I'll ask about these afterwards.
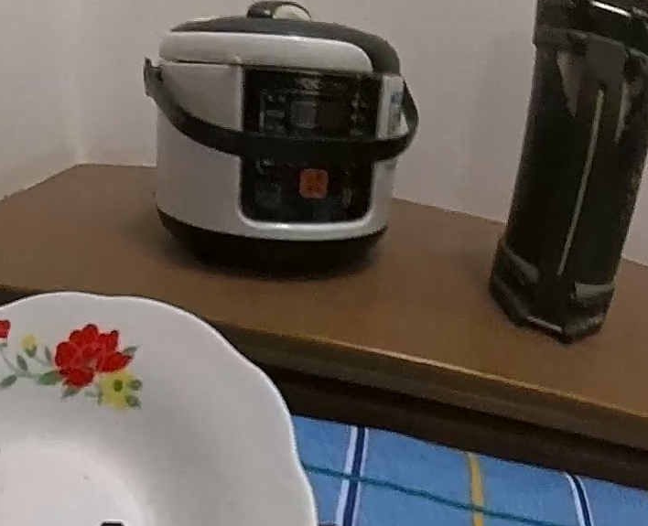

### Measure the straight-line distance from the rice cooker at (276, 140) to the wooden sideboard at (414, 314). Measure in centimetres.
16.4

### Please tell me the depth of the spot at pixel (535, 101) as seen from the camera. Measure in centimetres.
43.0

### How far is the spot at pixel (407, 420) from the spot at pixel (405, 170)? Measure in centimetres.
42.1

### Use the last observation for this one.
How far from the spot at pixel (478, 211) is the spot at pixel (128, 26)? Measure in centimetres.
52.8

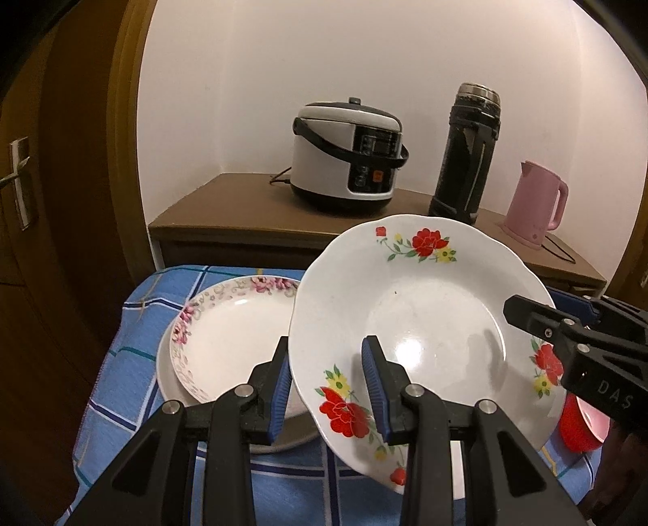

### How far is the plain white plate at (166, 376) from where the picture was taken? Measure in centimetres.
17.8

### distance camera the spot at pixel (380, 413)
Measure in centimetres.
7.2

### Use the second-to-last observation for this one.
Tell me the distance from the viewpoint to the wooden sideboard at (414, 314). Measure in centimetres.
42.8

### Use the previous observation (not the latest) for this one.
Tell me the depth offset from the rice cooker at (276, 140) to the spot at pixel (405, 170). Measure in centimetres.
33.0

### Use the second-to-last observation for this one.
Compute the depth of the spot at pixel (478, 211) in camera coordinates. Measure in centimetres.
73.1

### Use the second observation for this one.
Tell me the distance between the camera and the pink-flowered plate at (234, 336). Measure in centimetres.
23.2

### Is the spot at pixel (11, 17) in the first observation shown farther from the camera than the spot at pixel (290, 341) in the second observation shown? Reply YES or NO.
YES

